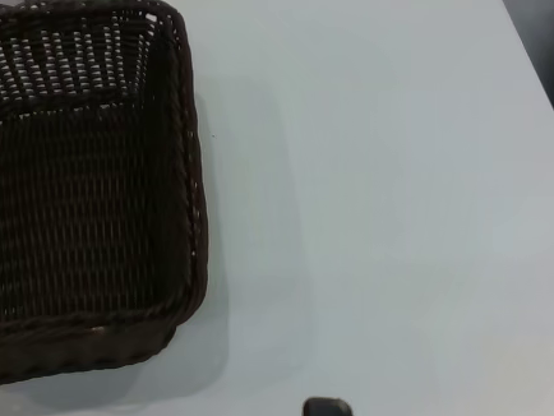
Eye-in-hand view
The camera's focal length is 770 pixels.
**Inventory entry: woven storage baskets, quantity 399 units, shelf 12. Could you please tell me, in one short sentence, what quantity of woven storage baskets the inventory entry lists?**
The entry lists 399 units.

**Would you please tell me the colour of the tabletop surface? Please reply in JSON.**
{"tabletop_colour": "white"}

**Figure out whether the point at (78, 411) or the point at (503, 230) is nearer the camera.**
the point at (78, 411)

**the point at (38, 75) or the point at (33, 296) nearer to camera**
the point at (33, 296)

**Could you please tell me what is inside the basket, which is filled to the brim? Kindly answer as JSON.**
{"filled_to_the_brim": false, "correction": "The visible part of the basket looks empty."}

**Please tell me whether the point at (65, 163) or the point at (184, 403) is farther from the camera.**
the point at (65, 163)

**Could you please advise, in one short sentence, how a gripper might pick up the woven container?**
Please grip it gently by its rim and lift it slowly, so that the weave isn't crushed.

